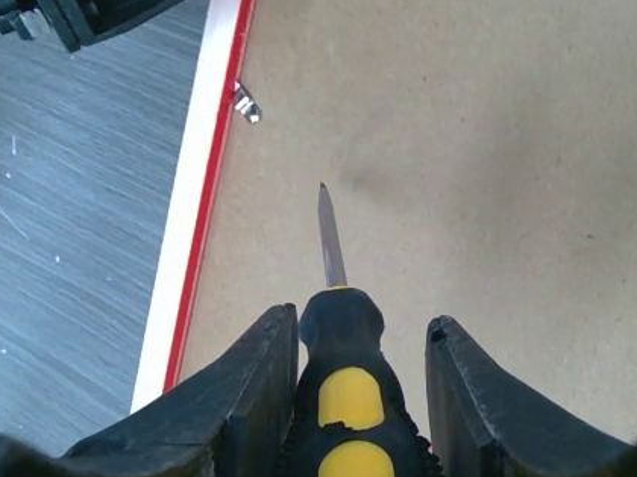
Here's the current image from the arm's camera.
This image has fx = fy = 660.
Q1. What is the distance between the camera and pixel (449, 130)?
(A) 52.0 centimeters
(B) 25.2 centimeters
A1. (B)

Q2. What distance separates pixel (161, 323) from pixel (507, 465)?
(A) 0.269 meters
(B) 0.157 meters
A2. (A)

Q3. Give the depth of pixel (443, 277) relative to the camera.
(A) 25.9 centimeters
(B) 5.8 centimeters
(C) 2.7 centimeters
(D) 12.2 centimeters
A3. (A)

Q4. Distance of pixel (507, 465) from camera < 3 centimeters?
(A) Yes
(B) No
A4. (B)

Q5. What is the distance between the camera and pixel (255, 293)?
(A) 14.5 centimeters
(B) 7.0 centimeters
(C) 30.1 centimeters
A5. (C)

